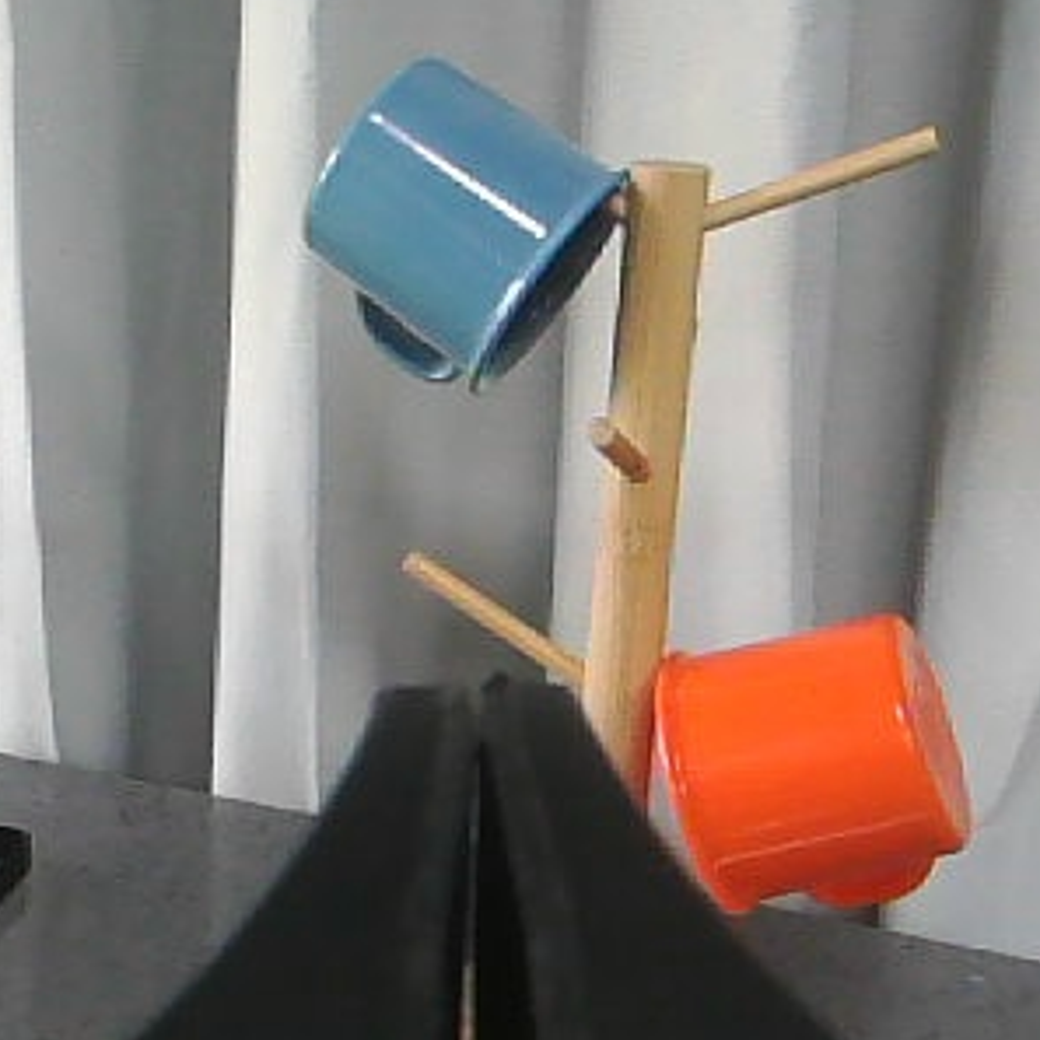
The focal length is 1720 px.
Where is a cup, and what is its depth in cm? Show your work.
Pixel: (460, 215)
Opposite edges: (333, 151), (561, 302)
Span in the image = sqrt((561 - 333)^2 + (302 - 151)^2) = 273 px
True span: about 7.6 cm
Depth = focal length * true span / span in the image = 1720 * 7.6 / 273 = 47.9 cm
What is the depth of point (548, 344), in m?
0.666
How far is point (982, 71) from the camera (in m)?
0.573
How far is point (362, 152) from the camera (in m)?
0.472
